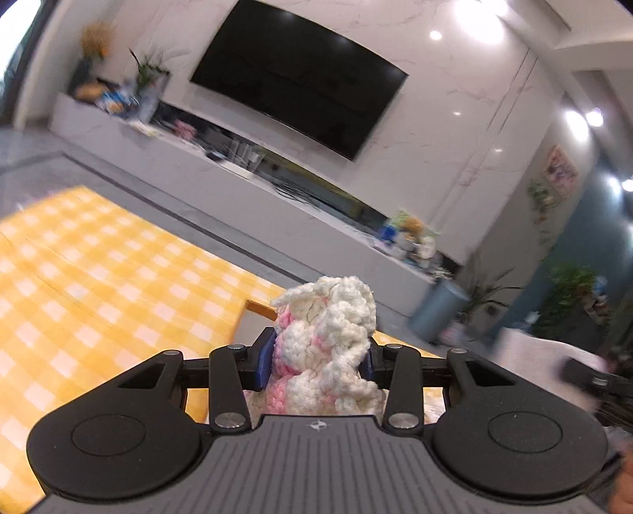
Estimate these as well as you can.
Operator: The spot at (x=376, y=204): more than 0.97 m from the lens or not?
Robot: yep
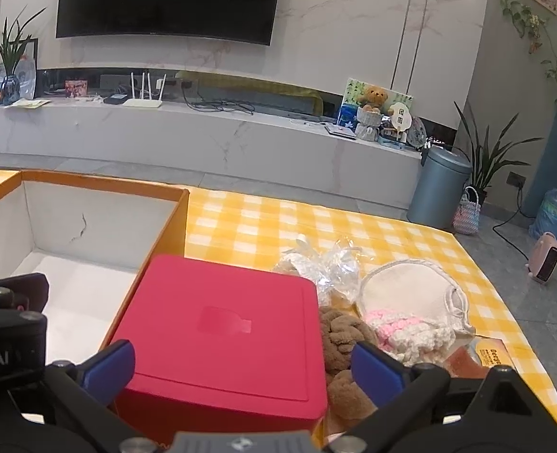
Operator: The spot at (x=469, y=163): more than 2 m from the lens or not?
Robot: nope
